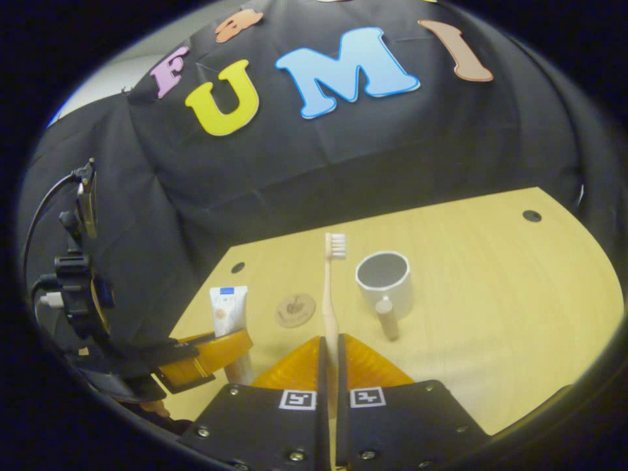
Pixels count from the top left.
Query: Quick sanity check: the spot at pixel (260, 165) more than 300 mm out from the camera? Return a boolean.
Result: True
Query: How far back from the lens is the spot at pixel (499, 176)? (in millimeters) Tell me briefly.
Result: Roughly 431 mm from the viewpoint.
Query: What depth does the camera see the spot at pixel (464, 194) at? (in millimeters) Tell me briefly.
Result: 516 mm from the camera.
Query: Where along the depth axis is the spot at pixel (209, 259), counting from the camera? (in millimeters) Tell me briefly.
Result: I'd estimate 962 mm.
Query: Calculate the distance from the spot at pixel (260, 165) to the spot at pixel (464, 194). (in millimeters) Tell me briefly.
Result: Around 668 mm, point to point.
Query: Checking: how far is the spot at pixel (489, 311) from my camera right now? (in millimeters) Tell me briefly.
Result: About 219 mm.
